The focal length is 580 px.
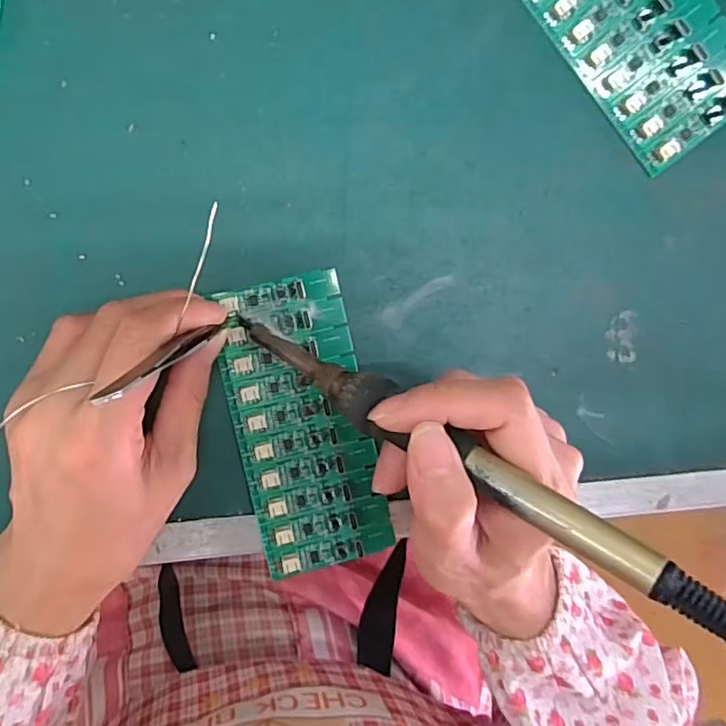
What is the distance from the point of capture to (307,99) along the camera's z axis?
10.26 inches

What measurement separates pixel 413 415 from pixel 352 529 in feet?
0.36

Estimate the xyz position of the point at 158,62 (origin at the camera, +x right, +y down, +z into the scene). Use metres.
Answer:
(-0.091, -0.134, 0.245)

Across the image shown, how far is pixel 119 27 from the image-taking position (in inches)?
9.43

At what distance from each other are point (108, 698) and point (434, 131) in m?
0.40

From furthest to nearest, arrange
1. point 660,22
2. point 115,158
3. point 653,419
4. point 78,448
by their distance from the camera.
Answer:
1. point 653,419
2. point 660,22
3. point 115,158
4. point 78,448

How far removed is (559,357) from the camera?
30.5 cm

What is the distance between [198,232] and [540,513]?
18.3 centimetres

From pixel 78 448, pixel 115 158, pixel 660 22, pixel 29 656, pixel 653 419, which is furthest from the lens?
pixel 653 419

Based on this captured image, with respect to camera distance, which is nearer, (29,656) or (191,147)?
(29,656)

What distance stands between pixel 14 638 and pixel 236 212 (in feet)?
0.64

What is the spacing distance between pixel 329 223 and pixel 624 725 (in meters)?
0.27

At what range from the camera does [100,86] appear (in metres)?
0.24

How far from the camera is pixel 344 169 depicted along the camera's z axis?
0.27m

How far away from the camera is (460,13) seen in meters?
0.27

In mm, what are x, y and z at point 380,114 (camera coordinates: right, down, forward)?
(8, -117, 269)

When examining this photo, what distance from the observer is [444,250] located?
11.23 inches

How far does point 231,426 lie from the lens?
0.28 m

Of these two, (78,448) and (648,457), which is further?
(648,457)

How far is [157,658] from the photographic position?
0.39 m

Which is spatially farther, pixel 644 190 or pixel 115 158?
pixel 644 190

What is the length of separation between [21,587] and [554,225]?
0.936 ft

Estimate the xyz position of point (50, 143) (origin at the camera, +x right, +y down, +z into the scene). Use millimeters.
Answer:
(-139, -98, 242)
